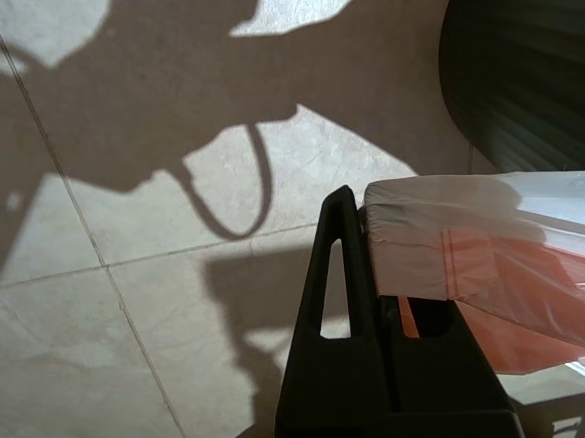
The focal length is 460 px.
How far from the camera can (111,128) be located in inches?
12.64

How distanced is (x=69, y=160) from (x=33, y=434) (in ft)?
0.939

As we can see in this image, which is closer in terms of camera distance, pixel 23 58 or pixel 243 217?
pixel 23 58

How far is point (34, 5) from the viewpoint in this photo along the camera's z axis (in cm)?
28.0

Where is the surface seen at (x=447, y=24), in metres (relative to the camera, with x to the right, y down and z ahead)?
(0.107, -0.135, 0.310)

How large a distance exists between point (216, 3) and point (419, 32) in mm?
139

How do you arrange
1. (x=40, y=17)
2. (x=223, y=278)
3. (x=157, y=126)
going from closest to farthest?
(x=40, y=17)
(x=157, y=126)
(x=223, y=278)

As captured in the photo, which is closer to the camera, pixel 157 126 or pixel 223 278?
pixel 157 126

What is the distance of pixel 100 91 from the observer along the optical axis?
0.308 metres

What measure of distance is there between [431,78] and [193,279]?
9.85 inches

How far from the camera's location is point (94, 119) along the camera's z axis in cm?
31.7

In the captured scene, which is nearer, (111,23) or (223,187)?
(111,23)

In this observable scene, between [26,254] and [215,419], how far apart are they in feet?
0.807

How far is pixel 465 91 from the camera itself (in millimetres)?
309

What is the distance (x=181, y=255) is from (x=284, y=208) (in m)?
0.093

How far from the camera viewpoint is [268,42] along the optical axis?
30.6cm

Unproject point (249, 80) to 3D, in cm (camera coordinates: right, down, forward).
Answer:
(-2.9, -9.5, 31.7)

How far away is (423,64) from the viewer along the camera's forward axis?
327 mm

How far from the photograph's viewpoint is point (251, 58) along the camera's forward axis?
0.310 m

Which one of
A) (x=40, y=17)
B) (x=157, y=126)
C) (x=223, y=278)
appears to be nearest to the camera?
(x=40, y=17)

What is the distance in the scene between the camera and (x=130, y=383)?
1.422 feet

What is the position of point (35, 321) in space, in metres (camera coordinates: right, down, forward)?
(-0.213, 0.085, 0.389)

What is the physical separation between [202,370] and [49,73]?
0.285 metres
